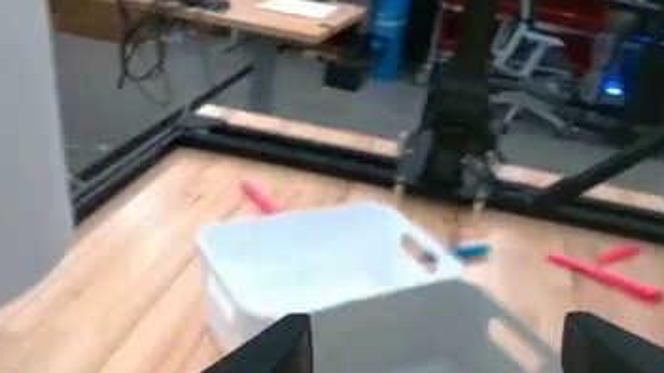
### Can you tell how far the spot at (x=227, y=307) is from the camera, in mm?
458 millimeters.

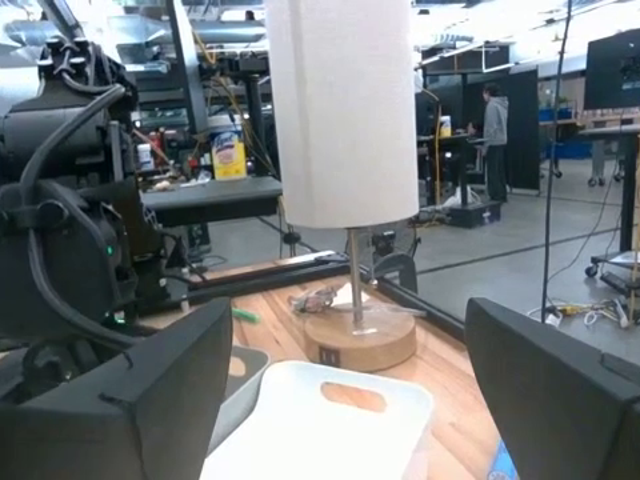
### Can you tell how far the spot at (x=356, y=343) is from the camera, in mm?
494 millimeters.

